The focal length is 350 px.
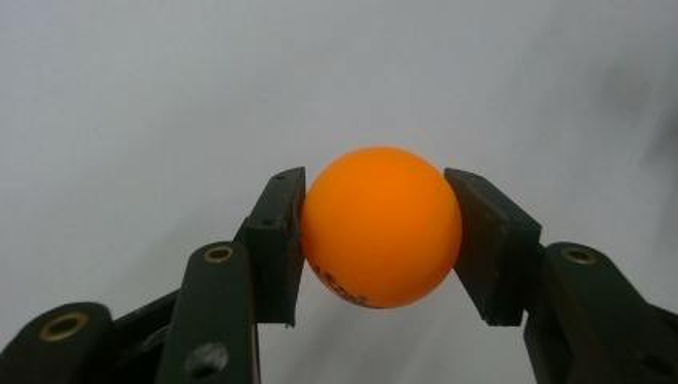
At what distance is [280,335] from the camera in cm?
14.0

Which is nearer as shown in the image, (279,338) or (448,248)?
(448,248)

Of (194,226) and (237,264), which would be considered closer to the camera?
(237,264)

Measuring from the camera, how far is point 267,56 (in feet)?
0.675

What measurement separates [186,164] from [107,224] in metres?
0.044

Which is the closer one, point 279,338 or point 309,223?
point 309,223

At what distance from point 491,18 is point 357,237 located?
0.741ft

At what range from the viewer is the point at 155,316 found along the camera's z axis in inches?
2.66

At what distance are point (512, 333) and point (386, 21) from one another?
7.63 inches

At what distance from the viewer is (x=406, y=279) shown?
0.260 feet

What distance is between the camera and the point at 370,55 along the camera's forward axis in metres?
0.212

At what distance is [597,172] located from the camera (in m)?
0.188

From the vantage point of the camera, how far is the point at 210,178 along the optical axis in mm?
169

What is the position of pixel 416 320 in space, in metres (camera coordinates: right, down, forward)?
(0.033, 0.054, 0.147)

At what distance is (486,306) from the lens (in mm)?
80

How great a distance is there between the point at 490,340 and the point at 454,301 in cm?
2.0

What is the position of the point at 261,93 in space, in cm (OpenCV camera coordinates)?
(-4.3, -5.5, 19.4)

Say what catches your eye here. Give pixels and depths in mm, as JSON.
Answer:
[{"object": "orange ball", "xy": [381, 226], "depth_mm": 78}]
